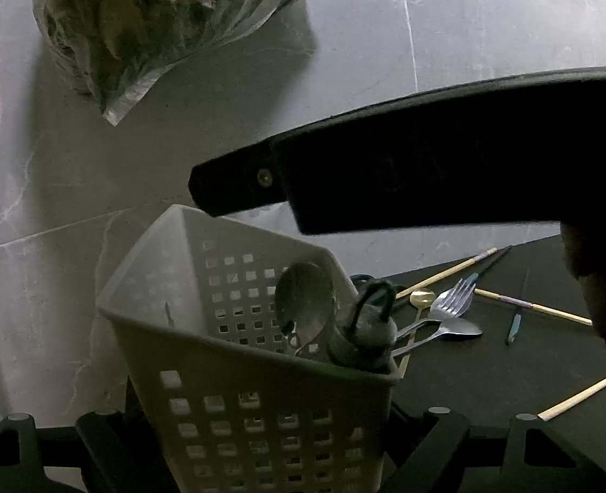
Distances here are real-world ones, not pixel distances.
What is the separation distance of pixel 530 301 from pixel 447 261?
0.144 meters

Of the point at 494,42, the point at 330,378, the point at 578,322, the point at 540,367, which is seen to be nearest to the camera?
the point at 330,378

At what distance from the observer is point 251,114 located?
0.395 meters

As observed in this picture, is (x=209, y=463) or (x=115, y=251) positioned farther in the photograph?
(x=115, y=251)

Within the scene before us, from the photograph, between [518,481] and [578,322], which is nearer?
[518,481]

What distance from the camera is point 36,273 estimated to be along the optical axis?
14.26 inches

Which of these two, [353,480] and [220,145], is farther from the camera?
[220,145]

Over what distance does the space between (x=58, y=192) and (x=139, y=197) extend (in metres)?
0.087

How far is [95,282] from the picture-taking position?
0.388 m

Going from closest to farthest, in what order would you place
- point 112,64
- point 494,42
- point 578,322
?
1. point 112,64
2. point 578,322
3. point 494,42

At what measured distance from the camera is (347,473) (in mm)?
113

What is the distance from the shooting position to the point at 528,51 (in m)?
0.480

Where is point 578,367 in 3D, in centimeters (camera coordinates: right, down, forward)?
(25.1, 9.9, 28.7)

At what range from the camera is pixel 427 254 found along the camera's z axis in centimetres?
51.5

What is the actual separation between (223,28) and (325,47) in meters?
0.168

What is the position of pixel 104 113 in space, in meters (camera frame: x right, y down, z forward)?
(-0.145, -0.103, 0.264)

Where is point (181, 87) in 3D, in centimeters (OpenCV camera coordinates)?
(-11.6, -16.0, 36.4)

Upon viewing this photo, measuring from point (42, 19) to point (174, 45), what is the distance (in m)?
0.094

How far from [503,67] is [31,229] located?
61.9 centimetres

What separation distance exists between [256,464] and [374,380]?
0.152 feet

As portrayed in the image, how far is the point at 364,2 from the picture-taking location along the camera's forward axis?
15.51 inches

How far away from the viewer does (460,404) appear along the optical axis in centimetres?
27.3

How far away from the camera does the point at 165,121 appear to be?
14.52 inches
